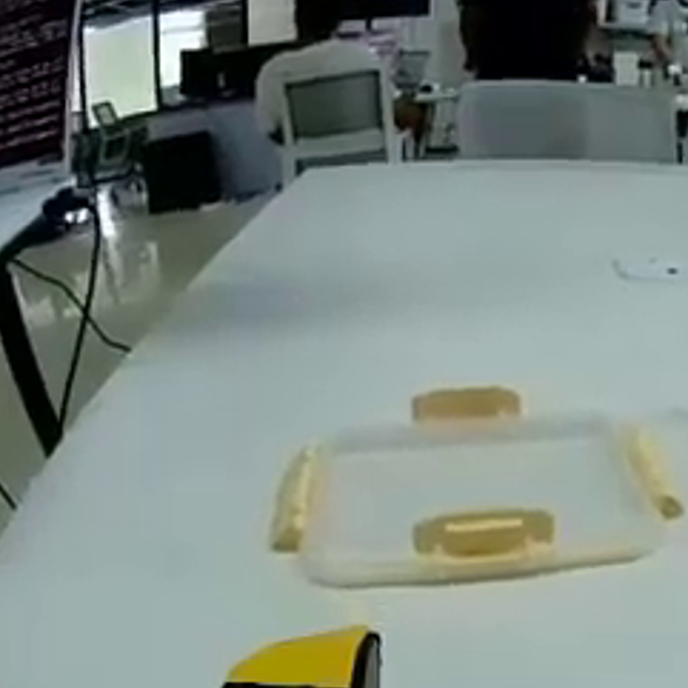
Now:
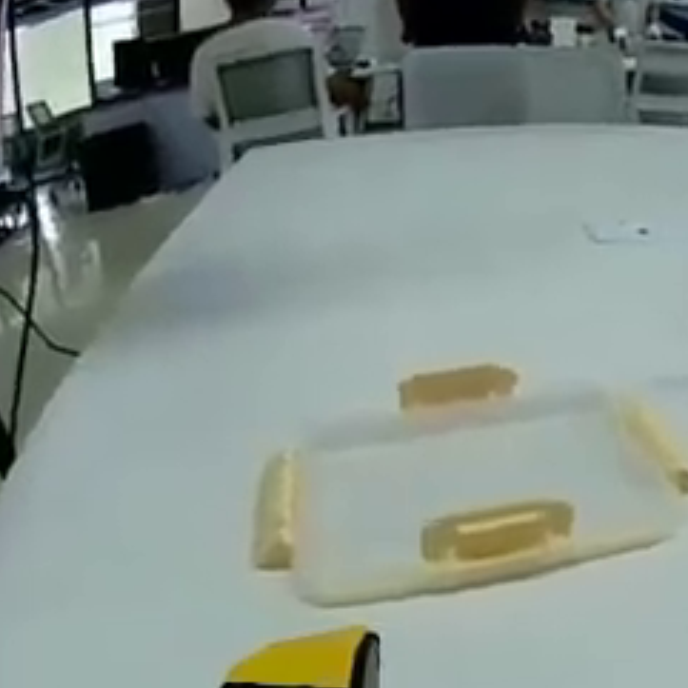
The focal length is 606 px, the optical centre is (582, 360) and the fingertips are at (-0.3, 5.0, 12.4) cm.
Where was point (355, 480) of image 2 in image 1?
[367, 480]
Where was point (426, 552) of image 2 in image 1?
[418, 546]
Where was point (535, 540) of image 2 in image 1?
[516, 545]
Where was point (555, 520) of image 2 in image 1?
[534, 528]
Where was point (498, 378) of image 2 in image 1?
[504, 399]
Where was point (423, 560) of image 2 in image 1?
[416, 553]
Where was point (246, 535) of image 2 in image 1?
[265, 518]
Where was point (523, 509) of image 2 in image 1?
[508, 515]
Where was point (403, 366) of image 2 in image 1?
[422, 383]
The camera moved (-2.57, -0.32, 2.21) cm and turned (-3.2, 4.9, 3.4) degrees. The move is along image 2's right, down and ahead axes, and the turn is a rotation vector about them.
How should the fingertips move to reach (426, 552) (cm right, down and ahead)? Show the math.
In image 1: (418, 546)
Lens distortion: large, but it has little effect on this depth
Without the rotation = (418, 546) rotated by (3.2, -4.9, -3.4) degrees = (375, 525)
Shift in x = 375 − 426 = -51 px
Pixels from centre = 375 − 582 = -207 px
Depth = (focal length × move right − pixels from centre × move ahead) / shift = (606 × (-2.57) − (-207) × 2.21) / (-51) = (-1557.42 − (-457.47)) / (-51) = -1099.95 / (-51) = 21.6 cm
Right of the camera ≈ -5.9 cm
Down from the camera ≈ 7.3 cm
Offset = (right, down, depth) − fingertips = (-5.9, 7.3, 21.6) − (-0.3, 5.0, 12.4) = (-5.6, 2.3, 9.2) cm
Is that point where the fingertips would close? no
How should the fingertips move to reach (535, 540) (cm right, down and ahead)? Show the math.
In image 1: (516, 545)
Lens distortion: small
Without the rotation = (516, 545) rotated by (3.2, -4.9, -3.4) degrees = (475, 516)
Shift in x = 475 − 535 = -60 px
Pixels from centre = 475 − 582 = -107 px
Depth = (focal length × move right − pixels from centre × move ahead) / shift = (606 × (-2.57) − (-107) × 2.21) / (-60) = (-1557.42 − (-236.47)) / (-60) = -1320.95 / (-60) = 22.0 cm
Right of the camera ≈ -1.8 cm
Down from the camera ≈ 6.8 cm
Offset = (right, down, depth) − fingertips = (-1.8, 6.8, 22.0) − (-0.3, 5.0, 12.4) = (-1.5, 1.8, 9.6) cm
Is that point where the fingertips would close? no
